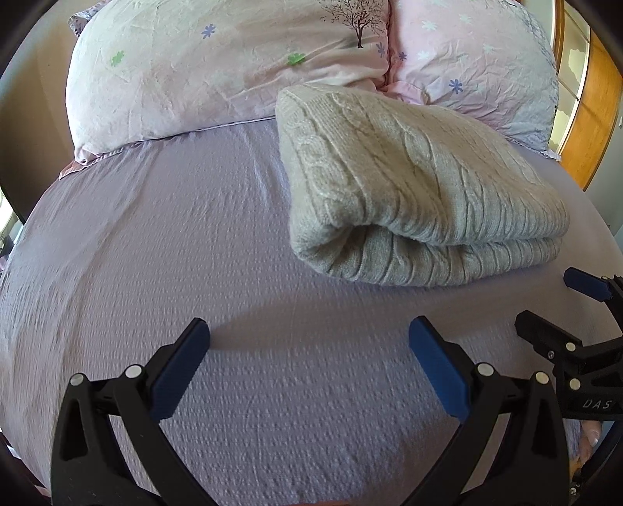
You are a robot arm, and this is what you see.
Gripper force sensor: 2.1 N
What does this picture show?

It shows a folded beige cable-knit item lying on a bed, with black gripper jaws in the foreground.

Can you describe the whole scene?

A bed is covered with a pale purple sheet, and light-coloured patterned pillows sit at its far end. A folded beige knit item rests on the sheet in front of the pillows. Black gripper jaws with dark blue pads reach in from the bottom, and another black gripper is partly visible at the right.

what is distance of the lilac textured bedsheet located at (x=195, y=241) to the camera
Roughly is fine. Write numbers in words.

Fifteen centimetres.

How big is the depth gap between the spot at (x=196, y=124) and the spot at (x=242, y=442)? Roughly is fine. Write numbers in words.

Seventeen centimetres.

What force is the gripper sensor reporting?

The gripper force sensor reports 2.1 N.

